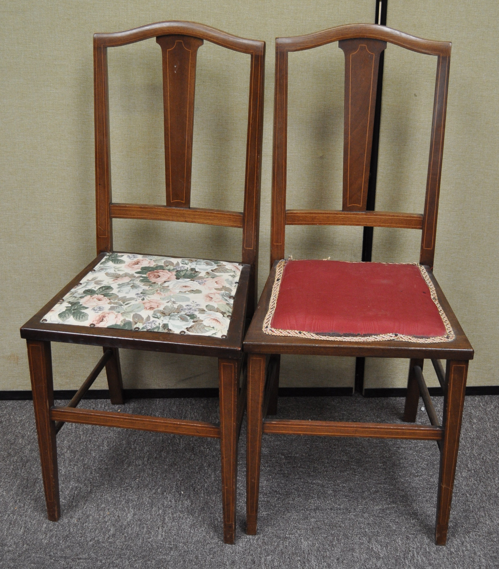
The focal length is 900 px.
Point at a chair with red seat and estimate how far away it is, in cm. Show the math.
Location: (356, 287)
Edges: (356, 24), (436, 538)
Size in the image = √((436 - 356)² + (538 - 24)²) = 520 px
Actual size ≈ 94.2 cm
Distance from the camera = focal length · actual size / size in the image = 900 · 94.2 / 520 = 163.0 cm
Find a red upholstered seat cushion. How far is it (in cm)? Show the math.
Location: (356, 300)
Edges: (274, 291), (440, 308)
Size in the image = √((440 - 274)² + (308 - 291)²) = 167 px
Actual size ≈ 29.5 cm
Distance from the camera = focal length · actual size / size in the image = 900 · 29.5 / 167 = 159.0 cm
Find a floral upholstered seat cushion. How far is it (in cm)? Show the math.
Location: (153, 295)
Edges: (43, 317), (235, 292)
Size in the image = √((235 - 43)² + (317 - 292)²) = 194 px
Actual size ≈ 34.8 cm
Distance from the camera = focal length · actual size / size in the image = 900 · 34.8 / 194 = 161.4 cm
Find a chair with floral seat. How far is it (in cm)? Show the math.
Location: (156, 280)
Edges: (56, 519), (196, 26)
Size in the image = √((196 - 56)² + (519 - 26)²) = 512 px
Actual size ≈ 94.6 cm
Distance from the camera = focal length · actual size / size in the image = 900 · 94.6 / 512 = 166.3 cm
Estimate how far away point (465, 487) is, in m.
1.799
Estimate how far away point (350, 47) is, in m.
1.669
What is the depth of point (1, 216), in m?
1.906
